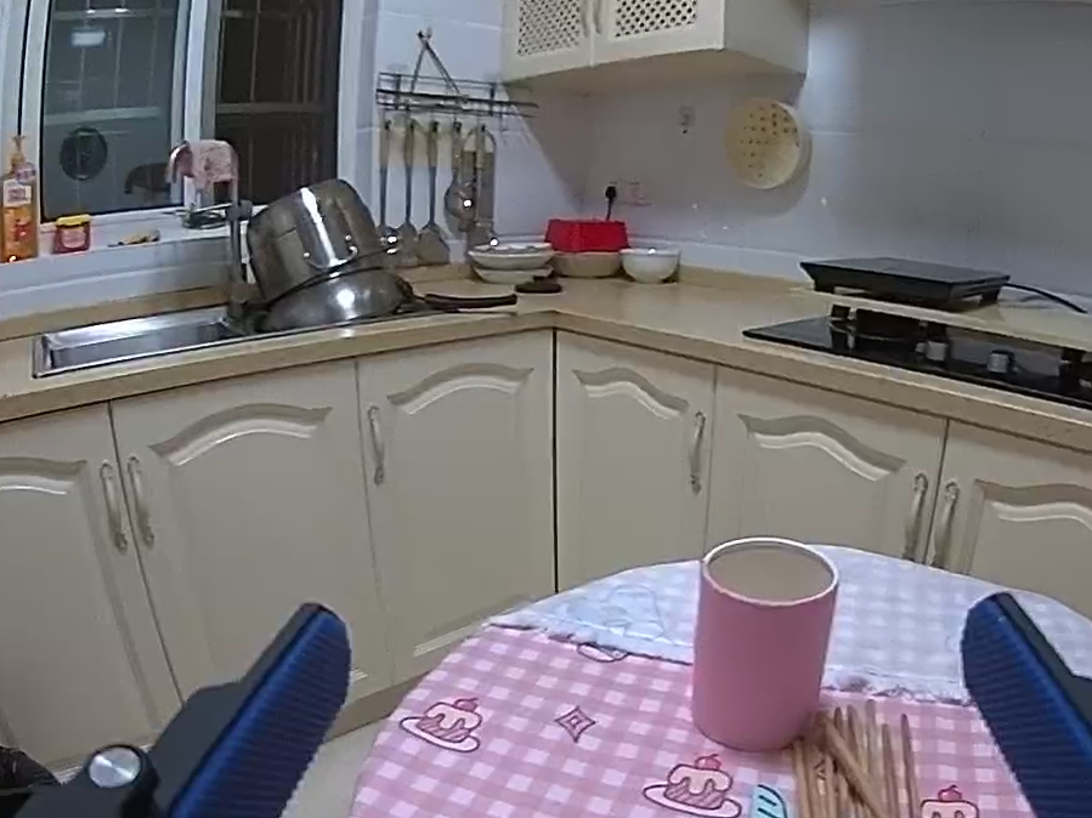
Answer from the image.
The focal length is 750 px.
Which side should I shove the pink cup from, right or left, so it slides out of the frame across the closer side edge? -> Left
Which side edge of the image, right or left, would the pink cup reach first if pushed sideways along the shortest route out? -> Right
